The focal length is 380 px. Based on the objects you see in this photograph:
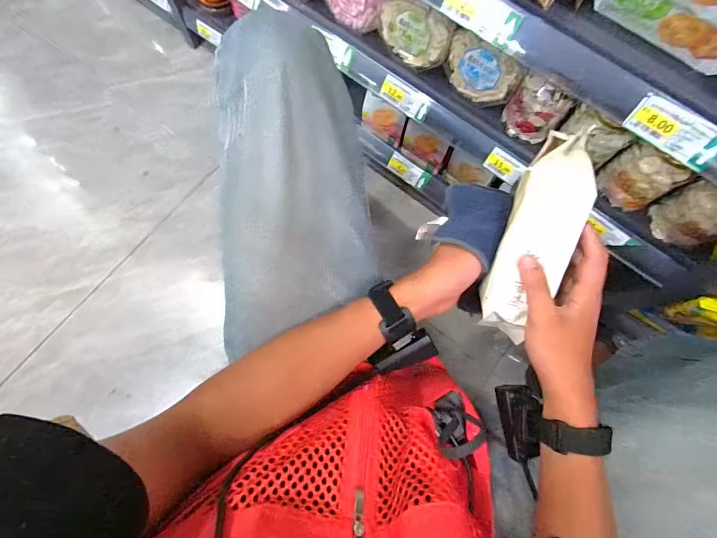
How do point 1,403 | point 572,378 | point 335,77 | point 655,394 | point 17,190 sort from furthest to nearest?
1. point 17,190
2. point 1,403
3. point 655,394
4. point 335,77
5. point 572,378

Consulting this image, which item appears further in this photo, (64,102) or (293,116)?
(64,102)

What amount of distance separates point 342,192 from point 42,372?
0.795 metres

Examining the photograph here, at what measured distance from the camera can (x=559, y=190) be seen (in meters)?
0.342

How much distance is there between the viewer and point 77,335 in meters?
0.799

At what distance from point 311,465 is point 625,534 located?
1.339 feet

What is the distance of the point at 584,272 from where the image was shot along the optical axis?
1.144 feet

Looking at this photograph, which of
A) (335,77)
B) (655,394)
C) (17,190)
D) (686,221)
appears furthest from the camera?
(17,190)

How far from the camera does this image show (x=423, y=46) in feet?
1.929

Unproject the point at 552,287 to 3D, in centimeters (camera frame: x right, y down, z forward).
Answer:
(18.1, 1.7, 35.1)

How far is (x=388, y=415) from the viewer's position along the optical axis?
350mm

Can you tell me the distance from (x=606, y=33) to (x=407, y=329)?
0.432 m

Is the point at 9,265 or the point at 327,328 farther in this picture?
the point at 9,265

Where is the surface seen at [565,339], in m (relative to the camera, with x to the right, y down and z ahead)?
(0.188, 0.064, 0.341)

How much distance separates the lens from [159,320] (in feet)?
2.697

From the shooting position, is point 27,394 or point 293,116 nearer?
point 293,116

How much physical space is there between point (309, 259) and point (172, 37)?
925mm

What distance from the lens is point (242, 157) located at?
36.3 centimetres

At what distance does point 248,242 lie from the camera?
14.77 inches

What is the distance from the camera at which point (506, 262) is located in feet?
1.197

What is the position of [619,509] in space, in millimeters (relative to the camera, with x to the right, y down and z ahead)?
(318, 292, 458)

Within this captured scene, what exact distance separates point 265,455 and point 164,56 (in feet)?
3.375

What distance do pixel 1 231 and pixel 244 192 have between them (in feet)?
2.636
